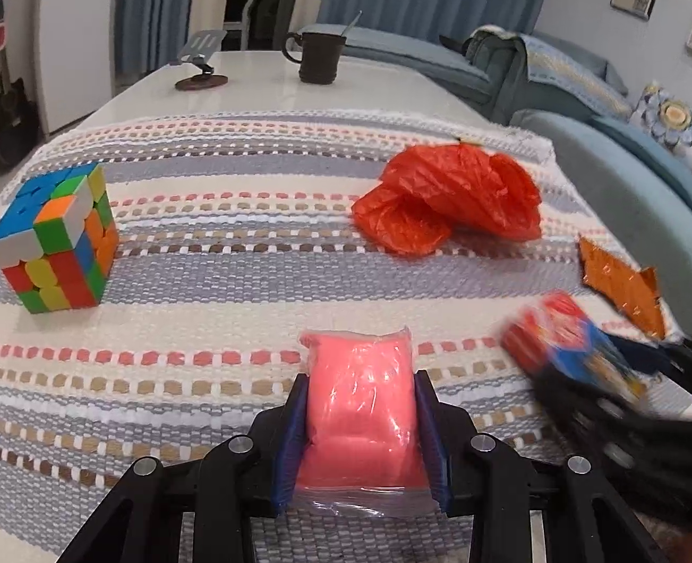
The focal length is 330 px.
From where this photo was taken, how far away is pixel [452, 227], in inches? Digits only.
8.2

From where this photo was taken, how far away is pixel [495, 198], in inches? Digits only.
7.4

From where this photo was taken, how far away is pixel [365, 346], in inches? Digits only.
4.5

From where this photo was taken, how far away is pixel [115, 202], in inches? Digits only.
7.5

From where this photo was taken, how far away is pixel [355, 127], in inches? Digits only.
13.0

